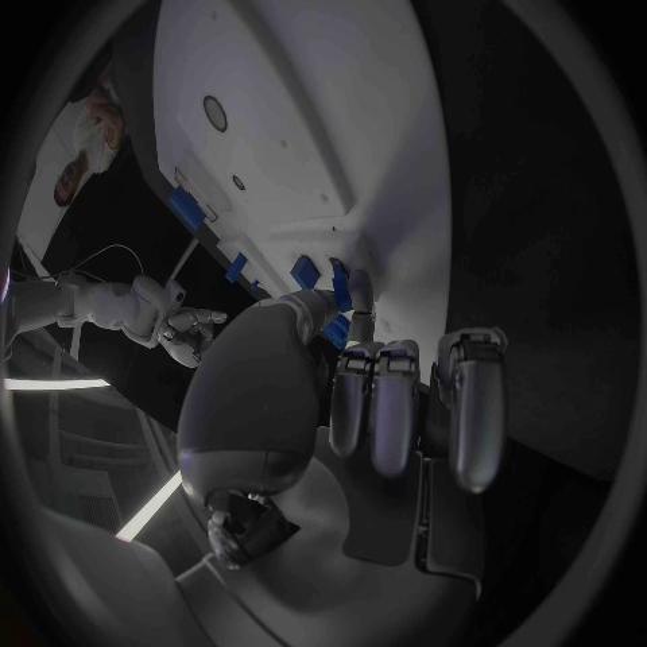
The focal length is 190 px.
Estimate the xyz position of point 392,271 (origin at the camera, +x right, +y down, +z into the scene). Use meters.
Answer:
(0.045, -0.028, 0.115)

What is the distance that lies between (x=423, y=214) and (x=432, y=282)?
0.127 ft

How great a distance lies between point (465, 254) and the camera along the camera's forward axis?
0.07 m

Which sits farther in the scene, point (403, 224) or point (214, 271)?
point (214, 271)

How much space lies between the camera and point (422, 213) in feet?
0.23

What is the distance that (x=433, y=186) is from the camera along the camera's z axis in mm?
59

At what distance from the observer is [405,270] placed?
107 mm

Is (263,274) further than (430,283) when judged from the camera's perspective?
Yes

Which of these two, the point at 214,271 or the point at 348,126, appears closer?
the point at 348,126

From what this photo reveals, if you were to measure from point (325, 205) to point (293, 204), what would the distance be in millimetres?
27

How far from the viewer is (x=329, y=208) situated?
92mm

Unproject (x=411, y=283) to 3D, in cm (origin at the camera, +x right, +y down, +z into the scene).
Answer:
(5.7, -2.1, 11.2)

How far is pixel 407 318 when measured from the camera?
0.15 meters

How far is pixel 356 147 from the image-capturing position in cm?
6.5

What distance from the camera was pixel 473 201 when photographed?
52mm

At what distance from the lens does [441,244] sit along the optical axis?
0.08m

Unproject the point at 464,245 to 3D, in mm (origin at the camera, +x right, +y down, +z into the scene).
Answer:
(67, -30, 70)

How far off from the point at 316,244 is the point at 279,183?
0.04 m

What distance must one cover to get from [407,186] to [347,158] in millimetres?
30

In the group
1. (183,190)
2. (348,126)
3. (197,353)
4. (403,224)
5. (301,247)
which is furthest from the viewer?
(197,353)

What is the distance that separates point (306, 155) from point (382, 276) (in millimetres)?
83

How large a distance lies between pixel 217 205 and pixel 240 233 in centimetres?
6.6

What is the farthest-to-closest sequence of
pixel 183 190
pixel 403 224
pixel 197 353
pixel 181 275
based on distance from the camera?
pixel 181 275 → pixel 197 353 → pixel 183 190 → pixel 403 224
